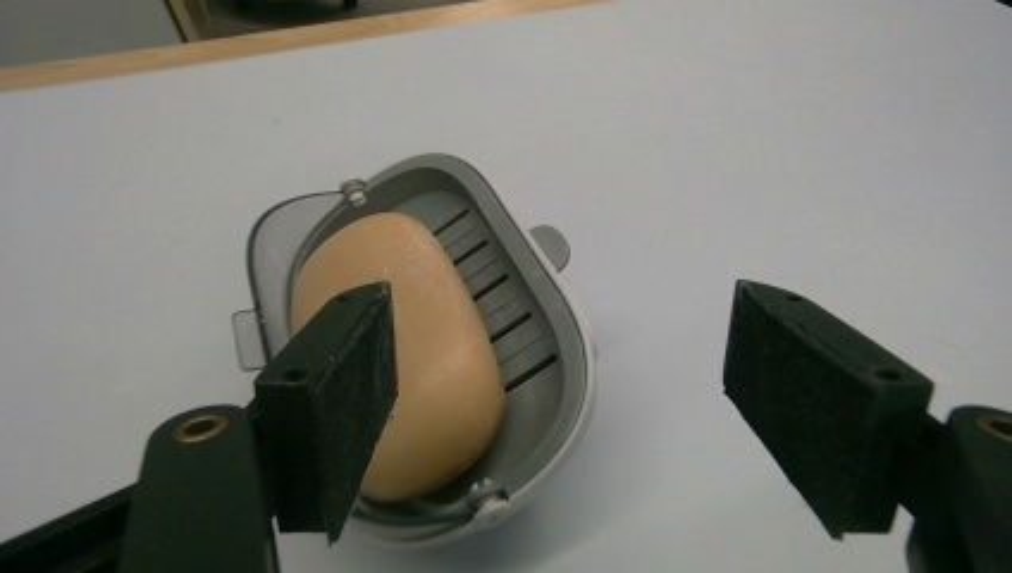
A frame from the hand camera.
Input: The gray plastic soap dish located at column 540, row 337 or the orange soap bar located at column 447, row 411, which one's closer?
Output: the orange soap bar
